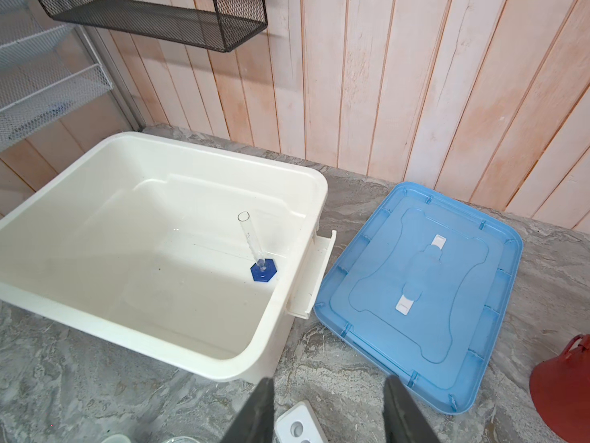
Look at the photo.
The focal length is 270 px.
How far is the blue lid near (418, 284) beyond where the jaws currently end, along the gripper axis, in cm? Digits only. 29.0
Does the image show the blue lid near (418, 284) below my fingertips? no
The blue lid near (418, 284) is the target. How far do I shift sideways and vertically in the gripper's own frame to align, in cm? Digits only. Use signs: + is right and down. +14.8, +17.0
